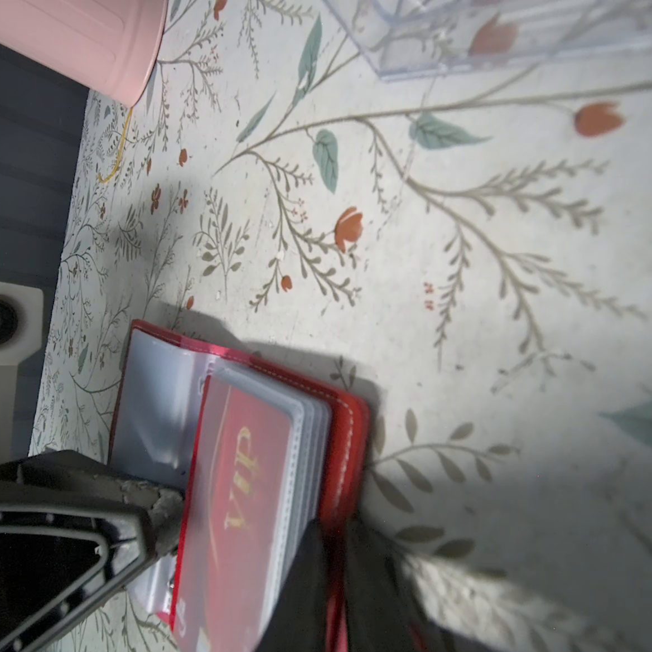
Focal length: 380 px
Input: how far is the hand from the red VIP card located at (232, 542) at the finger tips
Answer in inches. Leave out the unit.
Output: 1.2
